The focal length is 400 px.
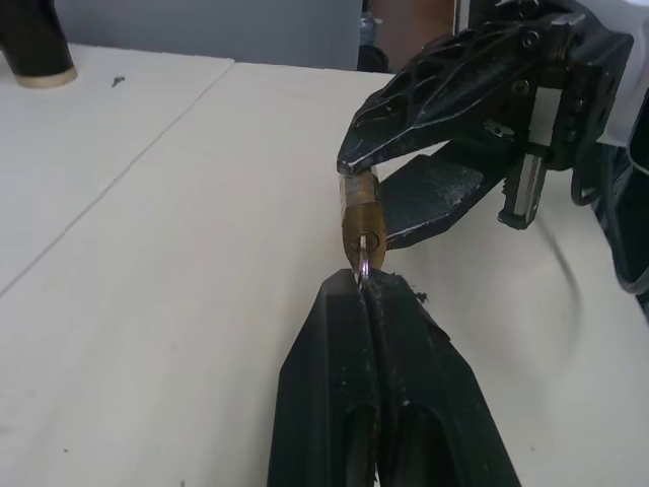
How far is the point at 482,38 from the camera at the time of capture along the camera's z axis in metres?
0.117

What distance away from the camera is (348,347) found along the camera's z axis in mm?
66

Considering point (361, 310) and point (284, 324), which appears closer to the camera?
point (361, 310)

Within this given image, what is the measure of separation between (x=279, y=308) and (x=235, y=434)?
74 millimetres

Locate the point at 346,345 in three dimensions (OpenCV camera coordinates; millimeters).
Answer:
(4, 16, 66)

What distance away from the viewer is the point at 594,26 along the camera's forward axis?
0.125 m

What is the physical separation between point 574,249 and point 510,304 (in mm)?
76

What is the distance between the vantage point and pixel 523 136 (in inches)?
5.22

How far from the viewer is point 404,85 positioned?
0.119m

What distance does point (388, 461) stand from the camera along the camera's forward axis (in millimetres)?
63

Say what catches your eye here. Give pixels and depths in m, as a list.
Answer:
- key (362, 267): 0.090 m

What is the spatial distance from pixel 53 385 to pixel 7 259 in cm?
11.8

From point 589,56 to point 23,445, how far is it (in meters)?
0.268

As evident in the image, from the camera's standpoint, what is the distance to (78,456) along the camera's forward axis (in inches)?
6.95

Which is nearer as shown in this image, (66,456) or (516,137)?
(516,137)

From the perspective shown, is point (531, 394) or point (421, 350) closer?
point (421, 350)

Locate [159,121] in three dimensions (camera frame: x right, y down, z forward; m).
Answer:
(-0.169, -0.129, 0.407)

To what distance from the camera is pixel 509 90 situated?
0.380 ft
